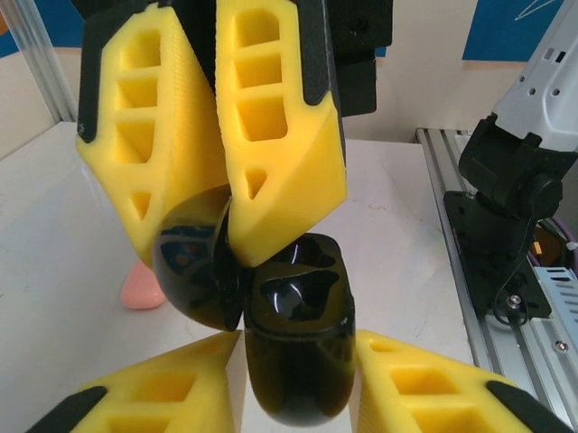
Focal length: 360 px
<question>Please identify which of the surface at <461, 226> and the charging case at pixel <298, 362> is nearest the camera.
A. the surface at <461, 226> B. the charging case at pixel <298, 362></question>
<answer>B</answer>
<question>Camera-to-surface at <535, 258> range?
A. 40.8 cm B. 96.7 cm C. 62.9 cm D. 148.8 cm</question>
<answer>A</answer>
<question>Give me the depth of the surface at <564, 149>.
A. 29.6 cm B. 13.8 cm C. 135.8 cm D. 63.4 cm</question>
<answer>A</answer>
<question>What depth does the camera see the surface at <546, 245> at?
A. 41.5 cm B. 27.7 cm</question>
<answer>A</answer>
<question>How much distance separates the camera from the surface at <64, 173>?
A. 26.1 cm B. 56.0 cm C. 5.7 cm D. 12.1 cm</question>
<answer>B</answer>
